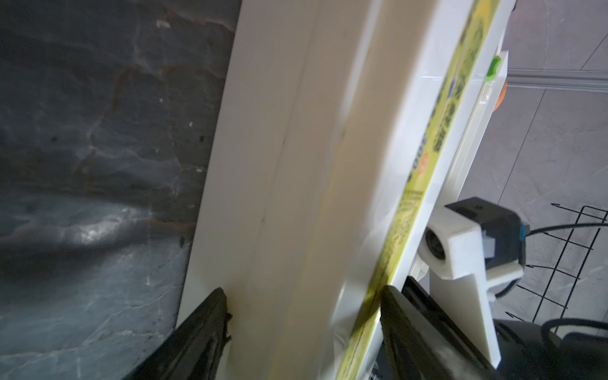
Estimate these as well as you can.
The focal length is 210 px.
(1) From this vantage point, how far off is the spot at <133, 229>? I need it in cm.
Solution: That's 9.5 cm.
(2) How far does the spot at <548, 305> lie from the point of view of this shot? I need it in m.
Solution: Approximately 0.555 m.
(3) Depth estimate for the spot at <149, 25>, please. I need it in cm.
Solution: It's 7.9 cm away.
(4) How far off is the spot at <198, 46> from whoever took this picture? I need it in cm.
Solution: About 9.3 cm.
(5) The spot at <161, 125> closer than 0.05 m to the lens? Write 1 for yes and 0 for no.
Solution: 0
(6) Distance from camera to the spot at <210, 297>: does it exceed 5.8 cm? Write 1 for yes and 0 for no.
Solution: 1
